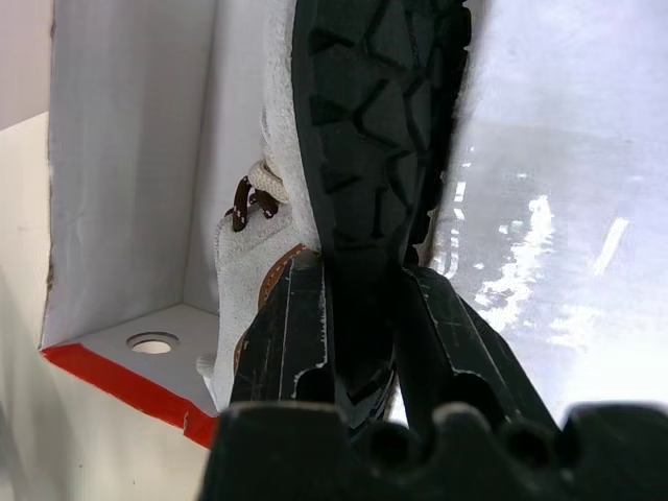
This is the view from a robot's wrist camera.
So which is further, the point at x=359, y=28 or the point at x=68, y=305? point at x=68, y=305
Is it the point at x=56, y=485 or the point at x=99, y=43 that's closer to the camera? point at x=99, y=43
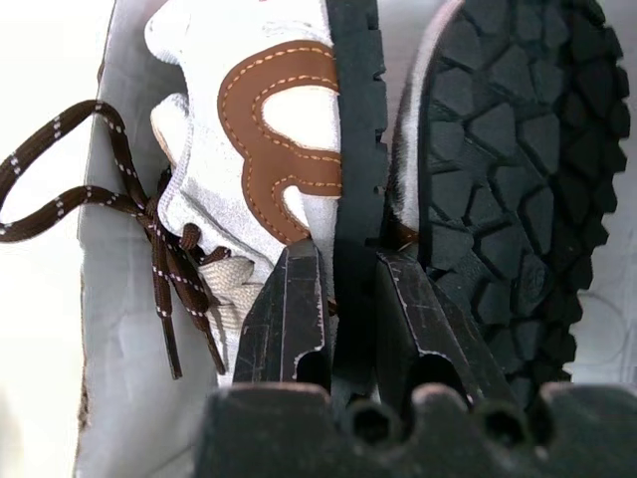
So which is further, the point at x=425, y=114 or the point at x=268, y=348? point at x=425, y=114
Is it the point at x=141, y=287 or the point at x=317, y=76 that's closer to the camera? point at x=317, y=76
